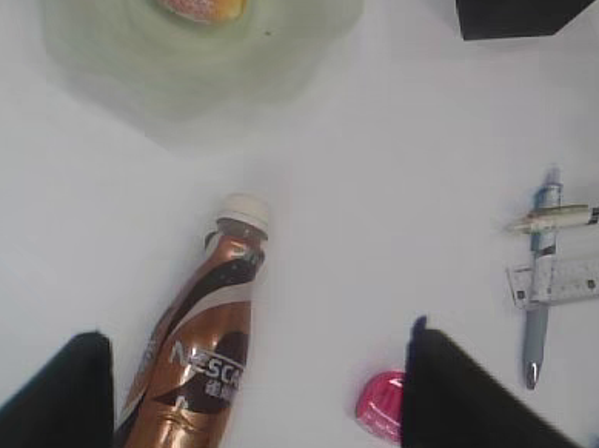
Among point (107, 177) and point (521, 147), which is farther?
point (521, 147)

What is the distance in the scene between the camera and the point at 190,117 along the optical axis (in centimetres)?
49.5

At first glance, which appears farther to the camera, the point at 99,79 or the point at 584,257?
the point at 584,257

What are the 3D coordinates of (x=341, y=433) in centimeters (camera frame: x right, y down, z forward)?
(2.5, 12.8, 47.5)

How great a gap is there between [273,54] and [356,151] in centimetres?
8.6

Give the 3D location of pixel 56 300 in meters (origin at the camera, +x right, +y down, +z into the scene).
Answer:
(-0.148, 0.047, 0.454)

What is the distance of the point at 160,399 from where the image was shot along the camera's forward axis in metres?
0.403

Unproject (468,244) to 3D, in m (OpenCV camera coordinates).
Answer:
(0.112, 0.013, 0.517)

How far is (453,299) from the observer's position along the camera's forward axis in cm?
50.7

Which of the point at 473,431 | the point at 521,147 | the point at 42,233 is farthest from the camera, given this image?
the point at 521,147

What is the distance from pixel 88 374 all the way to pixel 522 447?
5.4 cm

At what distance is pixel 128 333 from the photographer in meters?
0.459

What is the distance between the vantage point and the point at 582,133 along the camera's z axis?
55.2 cm

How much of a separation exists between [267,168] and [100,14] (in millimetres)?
149

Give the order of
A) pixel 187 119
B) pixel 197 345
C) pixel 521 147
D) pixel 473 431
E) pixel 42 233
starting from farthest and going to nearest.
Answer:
pixel 521 147 → pixel 187 119 → pixel 42 233 → pixel 197 345 → pixel 473 431

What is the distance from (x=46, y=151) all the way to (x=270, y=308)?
0.173m

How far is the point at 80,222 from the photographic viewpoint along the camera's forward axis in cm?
46.6

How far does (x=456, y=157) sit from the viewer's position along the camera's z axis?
0.528m

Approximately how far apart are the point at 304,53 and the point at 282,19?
0.050 metres

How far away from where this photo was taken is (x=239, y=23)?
1.680ft

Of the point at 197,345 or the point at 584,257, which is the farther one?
the point at 584,257

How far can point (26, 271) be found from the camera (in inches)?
17.88

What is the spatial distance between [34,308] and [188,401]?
0.391 ft
